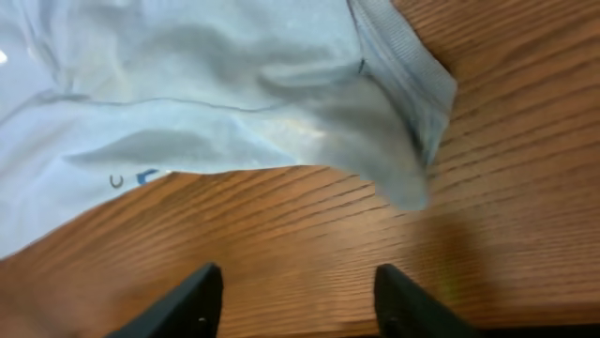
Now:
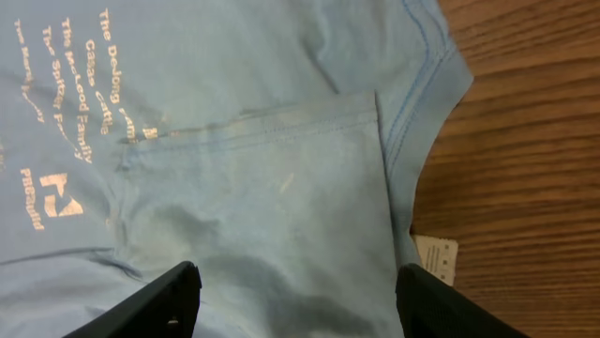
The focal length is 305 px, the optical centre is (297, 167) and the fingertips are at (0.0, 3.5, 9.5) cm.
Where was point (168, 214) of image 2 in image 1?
[82, 8]
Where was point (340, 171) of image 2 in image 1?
out of view
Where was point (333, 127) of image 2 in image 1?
out of view
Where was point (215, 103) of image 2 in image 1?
out of view
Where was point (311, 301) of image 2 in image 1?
[257, 45]
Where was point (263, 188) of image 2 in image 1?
out of view
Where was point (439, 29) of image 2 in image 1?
out of view
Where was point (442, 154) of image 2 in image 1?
out of view
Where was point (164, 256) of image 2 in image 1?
[99, 66]
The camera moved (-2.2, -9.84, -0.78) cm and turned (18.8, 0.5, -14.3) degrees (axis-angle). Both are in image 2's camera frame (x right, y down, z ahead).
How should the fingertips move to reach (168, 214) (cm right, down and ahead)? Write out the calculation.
In image 1: (82, 8)
Lens distortion: small
With the camera's turn undone = (82, 8) rotated by (-18.8, -0.5, 14.3) degrees = (134, 78)
Parallax in y = 78 − 214 = -136 px
Pixels from centre = 78 − 167 = -89 px
Depth = (focal length × move down − pixels from centre × move ahead) / parallax = (305 × (-9.84) − (-89) × (-0.78)) / (-136) = (-3001.2 − 69.42) / (-136) = -3070.62 / (-136) = 22.6 cm
Right of the camera = (x − centre x) × depth / focal length = (168 − 297) × 22.6 / 305 = -9.6 cm
Down from the camera = (y − centre y) × depth / focal length = (214 − 167) × 22.6 / 305 = 3.5 cm
From the fingertips = (right, down, depth) − fingertips = (-9.6, 3.5, 22.6) − (0.0, 3.5, 9.5) = (-9.6, 0.0, 13.1) cm
Is that point where the fingertips would close? no
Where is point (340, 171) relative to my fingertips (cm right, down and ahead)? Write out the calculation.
In image 1: out of view, so can't triangulate
Estimated depth ≈ 17.9 cm
Right of the camera = (x − centre x) × depth / focal length = (340 − 297) × 17.9 / 305 = 2.5 cm
Down from the camera = (y − centre y) × depth / focal length = (171 − 167) × 17.9 / 305 = 0.2 cm
From the fingertips = (right, down, depth) − fingertips = (2.5, 0.2, 17.9) − (0.0, 3.5, 9.5) = (2.5, -3.3, 8.4) cm
Is that point where the fingertips would close? no
